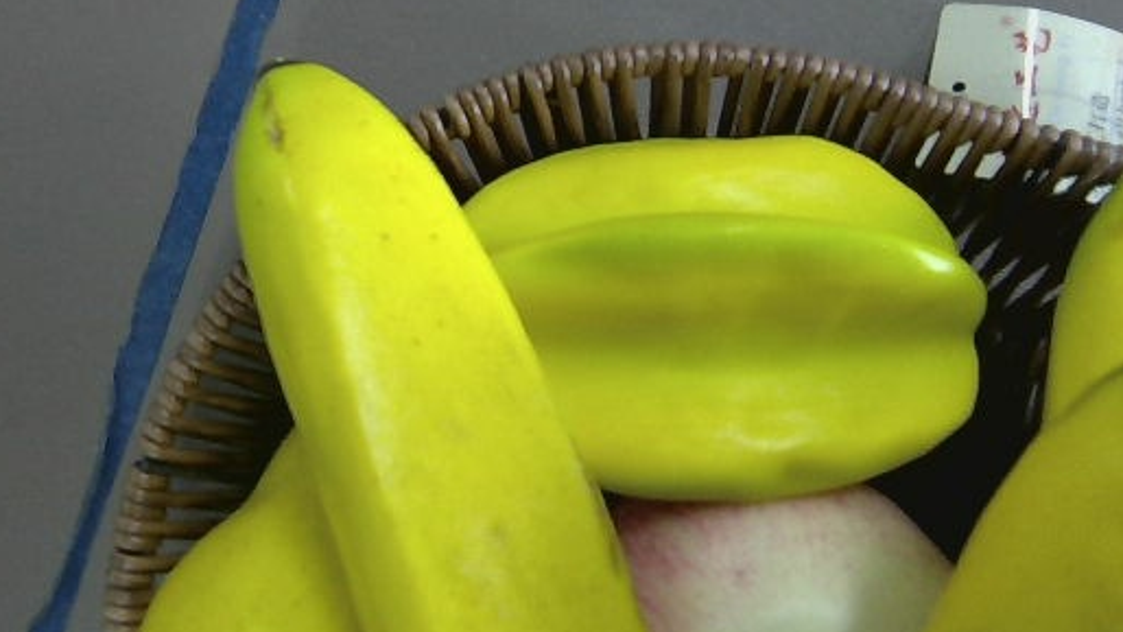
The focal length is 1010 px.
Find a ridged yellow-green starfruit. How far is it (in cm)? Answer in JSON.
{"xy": [735, 316], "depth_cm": 16.6}
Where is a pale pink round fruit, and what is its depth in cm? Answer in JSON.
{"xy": [778, 600], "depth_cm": 16.0}
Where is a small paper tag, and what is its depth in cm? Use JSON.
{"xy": [1041, 66], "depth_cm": 22.8}
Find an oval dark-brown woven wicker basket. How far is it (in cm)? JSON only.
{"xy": [647, 86], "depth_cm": 20.6}
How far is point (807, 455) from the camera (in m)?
0.167
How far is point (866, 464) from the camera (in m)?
0.169
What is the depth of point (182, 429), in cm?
20.4
